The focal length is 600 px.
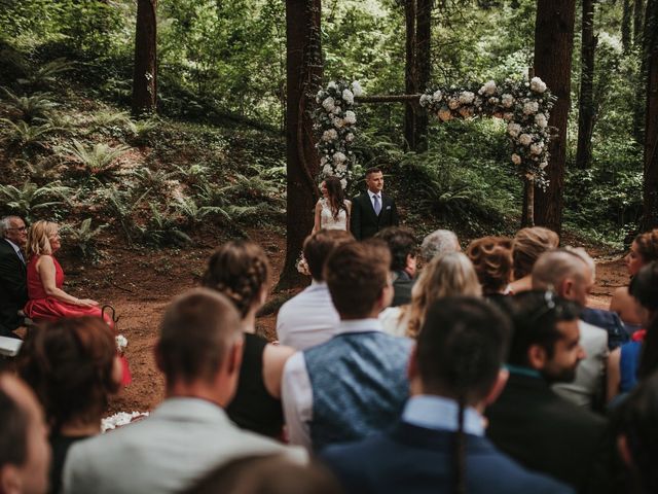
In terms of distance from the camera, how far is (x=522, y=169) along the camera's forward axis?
945 centimetres

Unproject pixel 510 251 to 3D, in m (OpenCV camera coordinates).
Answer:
(1.27, 0.03, 4.20)

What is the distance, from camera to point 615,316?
3854 mm

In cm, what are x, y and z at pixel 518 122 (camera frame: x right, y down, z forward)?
(297, -194, 937)

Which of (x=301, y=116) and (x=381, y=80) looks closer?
(x=301, y=116)

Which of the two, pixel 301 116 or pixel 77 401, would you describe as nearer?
pixel 77 401

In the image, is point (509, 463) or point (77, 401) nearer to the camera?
point (509, 463)

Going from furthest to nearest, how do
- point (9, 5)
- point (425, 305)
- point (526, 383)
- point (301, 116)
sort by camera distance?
point (9, 5), point (301, 116), point (425, 305), point (526, 383)

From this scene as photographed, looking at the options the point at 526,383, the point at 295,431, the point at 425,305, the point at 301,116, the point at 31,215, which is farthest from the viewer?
the point at 31,215

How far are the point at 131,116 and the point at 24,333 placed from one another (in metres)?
9.23

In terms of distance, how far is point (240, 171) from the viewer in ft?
51.9

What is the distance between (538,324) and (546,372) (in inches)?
7.8

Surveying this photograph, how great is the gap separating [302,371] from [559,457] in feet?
3.68

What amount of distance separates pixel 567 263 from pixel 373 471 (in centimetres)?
241

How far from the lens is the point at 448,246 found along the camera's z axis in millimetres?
4801

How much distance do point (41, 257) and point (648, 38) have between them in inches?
432

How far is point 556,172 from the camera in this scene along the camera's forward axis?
32.2 ft

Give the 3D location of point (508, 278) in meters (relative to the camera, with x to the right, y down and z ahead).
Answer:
(1.24, 0.22, 4.16)

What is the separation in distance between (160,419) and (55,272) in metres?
5.04

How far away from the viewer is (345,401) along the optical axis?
2654 millimetres

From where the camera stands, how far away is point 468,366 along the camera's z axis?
73.9 inches

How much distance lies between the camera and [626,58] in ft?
74.6

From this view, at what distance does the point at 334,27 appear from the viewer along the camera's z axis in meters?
19.2
